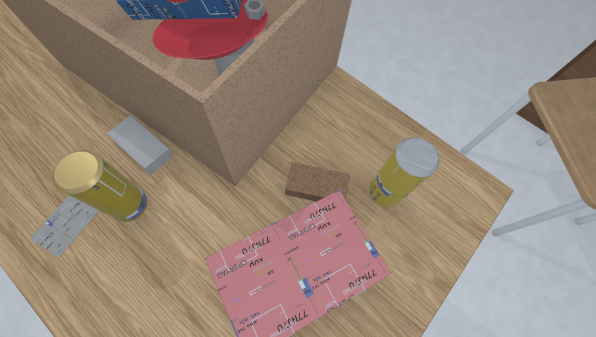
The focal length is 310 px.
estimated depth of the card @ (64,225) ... 44.8cm
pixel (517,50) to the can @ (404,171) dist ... 184.8cm
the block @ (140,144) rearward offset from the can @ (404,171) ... 11.0cm
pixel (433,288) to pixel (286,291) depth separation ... 9.3cm
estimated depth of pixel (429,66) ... 163.8cm
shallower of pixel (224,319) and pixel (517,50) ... Pixel (224,319)
